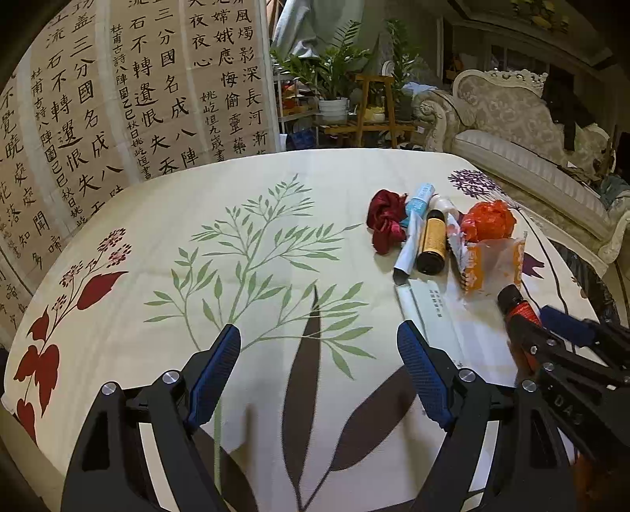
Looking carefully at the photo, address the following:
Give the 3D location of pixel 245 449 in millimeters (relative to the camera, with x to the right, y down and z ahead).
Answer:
(-39, 100, 98)

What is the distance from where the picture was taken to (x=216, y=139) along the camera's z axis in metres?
0.789

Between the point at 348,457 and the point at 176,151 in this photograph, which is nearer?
the point at 348,457

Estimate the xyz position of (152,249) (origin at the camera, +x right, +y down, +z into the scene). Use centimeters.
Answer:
(-18.9, -1.8, 22.8)

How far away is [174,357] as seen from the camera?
0.138 metres

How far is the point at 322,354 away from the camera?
0.142 metres

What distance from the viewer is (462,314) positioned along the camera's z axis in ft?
0.501

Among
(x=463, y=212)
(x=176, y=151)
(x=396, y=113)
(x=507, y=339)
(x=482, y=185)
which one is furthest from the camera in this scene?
(x=396, y=113)

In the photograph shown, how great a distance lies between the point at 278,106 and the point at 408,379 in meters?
1.361

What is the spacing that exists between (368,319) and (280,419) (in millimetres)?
86

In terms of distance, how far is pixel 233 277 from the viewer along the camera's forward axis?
0.191 m

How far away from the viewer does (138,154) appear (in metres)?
0.593

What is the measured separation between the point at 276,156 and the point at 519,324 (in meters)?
0.421

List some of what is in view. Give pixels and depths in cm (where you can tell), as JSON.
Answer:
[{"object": "dark red cloth", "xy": [386, 225], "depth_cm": 19.6}, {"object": "blue-white tube", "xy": [414, 232], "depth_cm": 19.1}, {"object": "calligraphy screen", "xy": [118, 99]}, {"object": "sofa", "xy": [512, 138]}, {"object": "brown bottle", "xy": [432, 248], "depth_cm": 17.4}]

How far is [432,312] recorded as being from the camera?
15.0cm

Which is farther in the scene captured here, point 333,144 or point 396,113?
point 333,144

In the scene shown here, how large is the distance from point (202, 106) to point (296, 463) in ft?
3.214

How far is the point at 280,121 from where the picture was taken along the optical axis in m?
1.124
